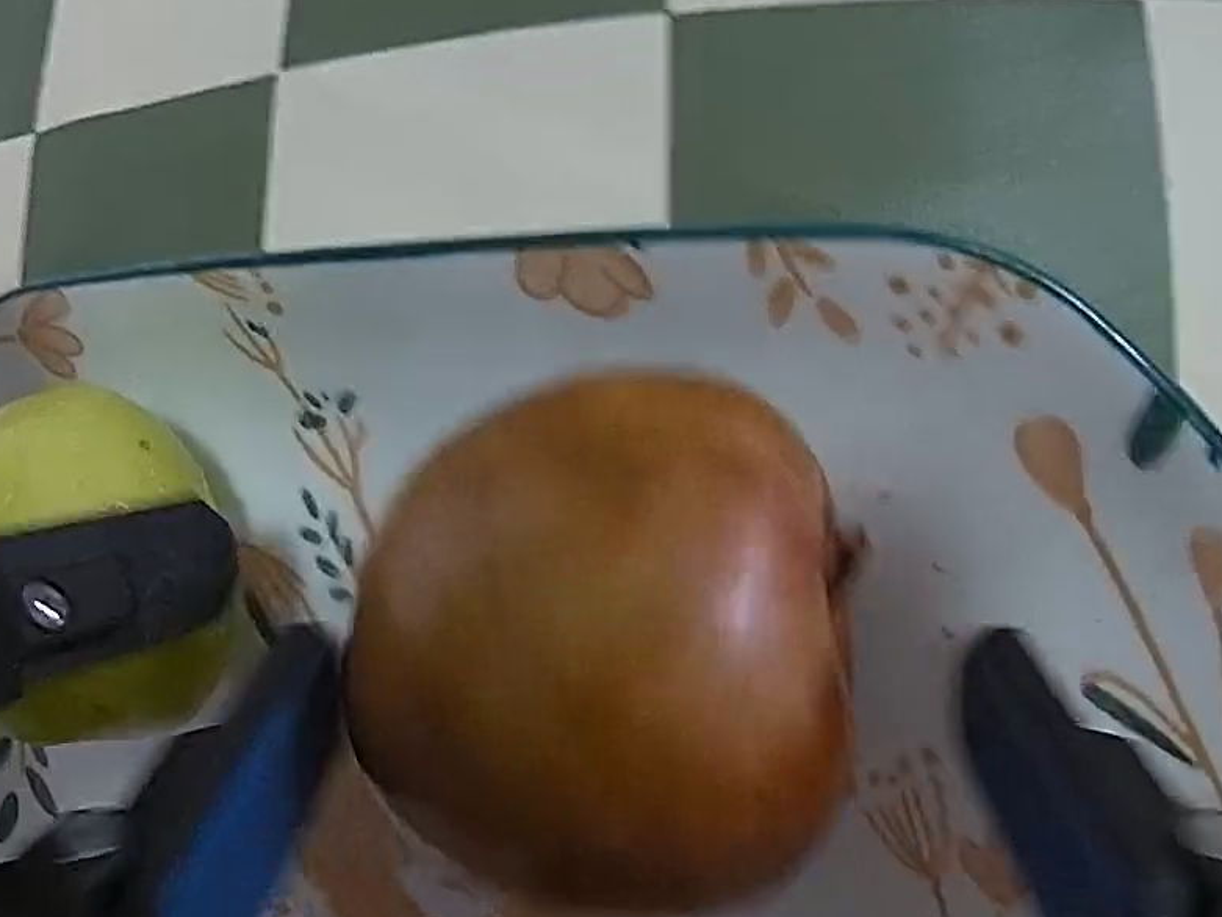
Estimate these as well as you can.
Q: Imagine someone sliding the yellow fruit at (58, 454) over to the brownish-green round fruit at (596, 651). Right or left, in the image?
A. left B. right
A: B
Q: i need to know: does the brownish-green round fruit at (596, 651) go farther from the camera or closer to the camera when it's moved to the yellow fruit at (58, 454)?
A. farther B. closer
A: A
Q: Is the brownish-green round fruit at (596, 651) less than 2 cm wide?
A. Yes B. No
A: B
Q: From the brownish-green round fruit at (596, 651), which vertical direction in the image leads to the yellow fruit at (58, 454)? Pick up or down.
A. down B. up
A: B
